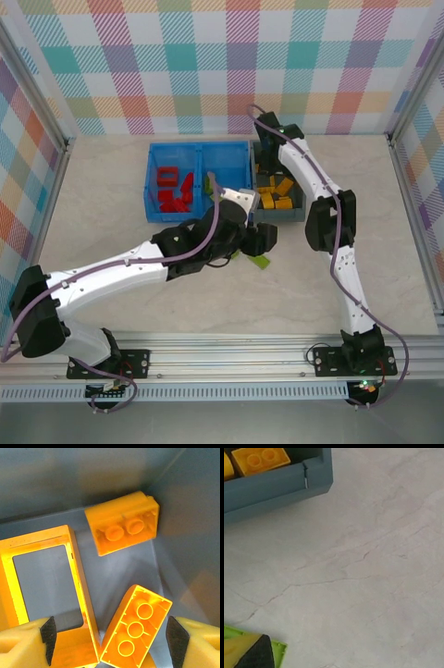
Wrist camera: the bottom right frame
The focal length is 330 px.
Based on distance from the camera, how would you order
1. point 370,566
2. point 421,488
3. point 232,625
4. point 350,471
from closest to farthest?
point 232,625 < point 370,566 < point 350,471 < point 421,488

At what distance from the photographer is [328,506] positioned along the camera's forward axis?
1.279 ft

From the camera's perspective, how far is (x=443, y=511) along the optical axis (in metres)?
0.452

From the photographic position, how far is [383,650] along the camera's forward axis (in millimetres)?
348

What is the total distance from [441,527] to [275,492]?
0.776 ft

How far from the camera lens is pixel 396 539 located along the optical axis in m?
0.406

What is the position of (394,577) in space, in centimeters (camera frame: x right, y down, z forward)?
(7.1, 2.3, 38.5)

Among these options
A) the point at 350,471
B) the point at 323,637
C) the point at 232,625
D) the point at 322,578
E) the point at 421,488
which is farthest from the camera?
the point at 421,488

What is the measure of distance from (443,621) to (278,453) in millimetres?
263

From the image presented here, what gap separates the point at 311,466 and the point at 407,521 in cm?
16.1

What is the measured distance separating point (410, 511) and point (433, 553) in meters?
0.064

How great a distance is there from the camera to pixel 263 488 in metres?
0.306

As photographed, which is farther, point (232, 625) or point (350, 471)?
point (350, 471)

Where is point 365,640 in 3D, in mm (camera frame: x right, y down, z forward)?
(33, 83, 346)

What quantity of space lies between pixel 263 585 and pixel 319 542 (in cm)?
7.7

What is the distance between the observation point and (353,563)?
0.373m

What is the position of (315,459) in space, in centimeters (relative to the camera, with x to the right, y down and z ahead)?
(-1.9, -9.8, 32.7)

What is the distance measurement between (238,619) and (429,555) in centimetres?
23.8

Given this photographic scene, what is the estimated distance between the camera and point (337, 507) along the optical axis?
0.393 metres

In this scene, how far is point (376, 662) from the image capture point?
1.119ft

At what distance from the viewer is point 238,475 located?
13.21 inches

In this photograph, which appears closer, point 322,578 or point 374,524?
point 322,578

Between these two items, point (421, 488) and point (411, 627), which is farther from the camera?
point (421, 488)
